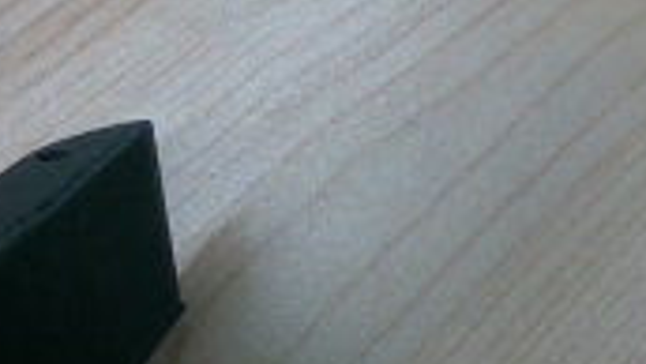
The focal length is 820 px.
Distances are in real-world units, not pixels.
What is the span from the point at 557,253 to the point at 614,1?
0.04 m

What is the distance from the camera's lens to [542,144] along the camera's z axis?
0.10 meters

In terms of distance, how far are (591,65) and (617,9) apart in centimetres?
1.0

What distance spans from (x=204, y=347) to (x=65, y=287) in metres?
0.03

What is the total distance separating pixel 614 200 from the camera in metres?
0.10

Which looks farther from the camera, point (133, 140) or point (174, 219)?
point (174, 219)

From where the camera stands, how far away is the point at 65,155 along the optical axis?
3.31 inches

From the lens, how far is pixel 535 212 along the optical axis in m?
0.10

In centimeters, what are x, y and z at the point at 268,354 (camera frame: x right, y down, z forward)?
(-0.6, 2.0, 10.0)

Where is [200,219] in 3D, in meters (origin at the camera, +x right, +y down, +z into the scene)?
(-0.015, 0.005, 0.108)

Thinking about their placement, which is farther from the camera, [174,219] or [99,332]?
[174,219]

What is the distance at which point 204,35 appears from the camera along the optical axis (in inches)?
4.69

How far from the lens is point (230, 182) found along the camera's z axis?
10.9 cm

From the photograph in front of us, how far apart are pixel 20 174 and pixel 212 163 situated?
0.03m

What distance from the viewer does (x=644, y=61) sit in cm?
10.4

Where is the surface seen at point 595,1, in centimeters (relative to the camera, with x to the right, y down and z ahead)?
(3.8, -2.5, 10.9)

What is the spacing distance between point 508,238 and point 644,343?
0.02 meters

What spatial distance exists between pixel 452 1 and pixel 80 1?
0.175ft

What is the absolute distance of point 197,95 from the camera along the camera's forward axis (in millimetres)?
115

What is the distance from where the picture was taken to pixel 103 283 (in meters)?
0.08
